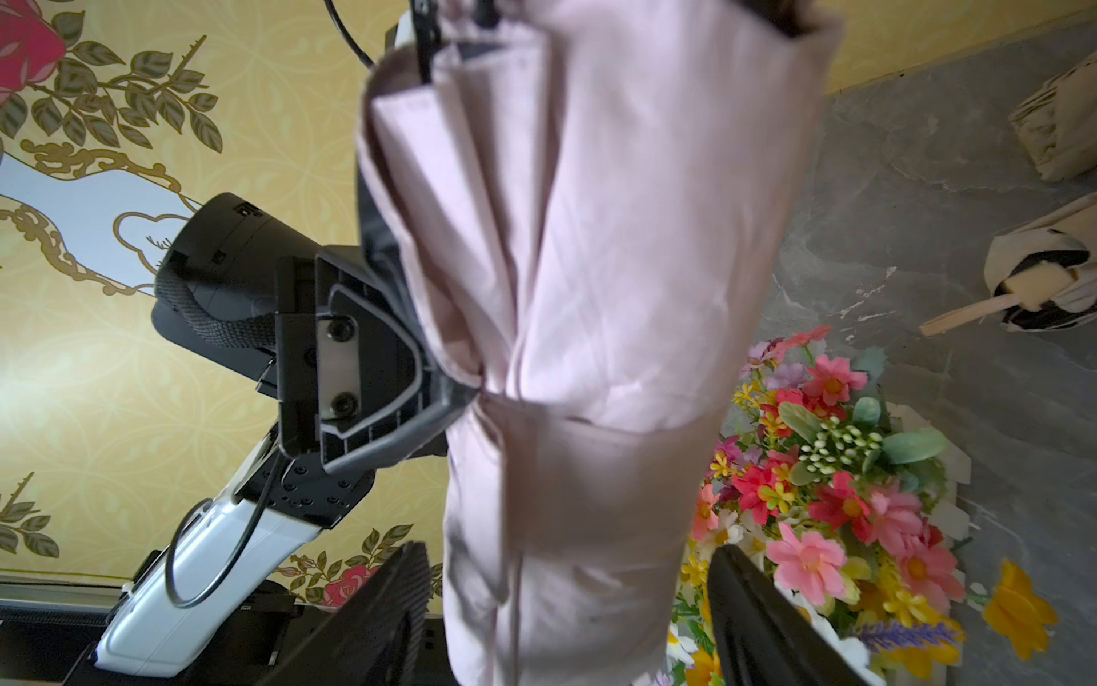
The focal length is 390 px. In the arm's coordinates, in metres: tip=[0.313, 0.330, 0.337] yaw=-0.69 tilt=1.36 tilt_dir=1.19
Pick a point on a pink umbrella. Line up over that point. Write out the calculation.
Pink umbrella: at (584, 177)
Going straight down, the gripper lands at: (859, 631)
Error right in the image ≈ 0.068 m, ignoring height (the point only appears left of the landing spot because of the viewpoint)
Error up in the image ≈ 0.021 m
Image right, in the arm's axes = (cos(yaw), sin(yaw)) = (cos(-0.69), sin(-0.69)) = (0.771, -0.637)
Image up, in the arm's axes = (-sin(yaw), cos(yaw)) = (0.637, 0.771)
Move = error right · image right + error up · image up = 0.068 · (0.771, -0.637) + 0.021 · (0.637, 0.771) = (0.066, -0.027) m
New position = tip + move = (0.313, 0.330) + (0.066, -0.027) = (0.379, 0.303) m
Distance to move = √(0.066² + (-0.027)²) = 0.071 m
Lined up to begin with (within 0.02 m)? 0.071 ≥ 0.02, so no
